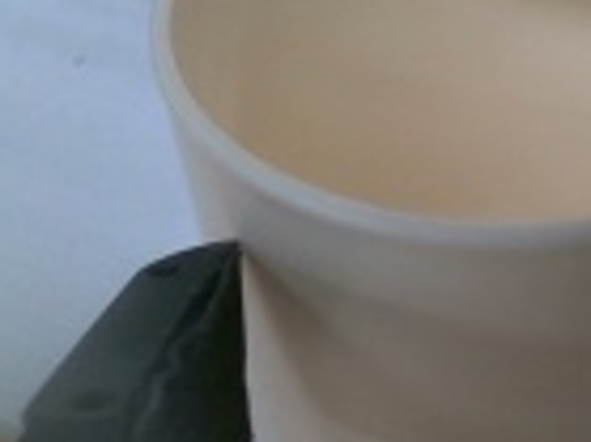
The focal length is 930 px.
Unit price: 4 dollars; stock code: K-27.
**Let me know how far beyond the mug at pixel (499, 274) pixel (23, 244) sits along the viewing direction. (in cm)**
~13.9 cm.

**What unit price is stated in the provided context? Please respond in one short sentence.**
The stated unit price is 4 dollars.

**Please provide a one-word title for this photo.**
Container

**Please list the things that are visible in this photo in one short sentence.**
A pale, round, open-topped container and a dark gripper finger are visible against a light bluish-white surface.

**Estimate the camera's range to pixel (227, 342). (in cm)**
~9.2 cm.

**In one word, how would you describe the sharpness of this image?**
Blurry

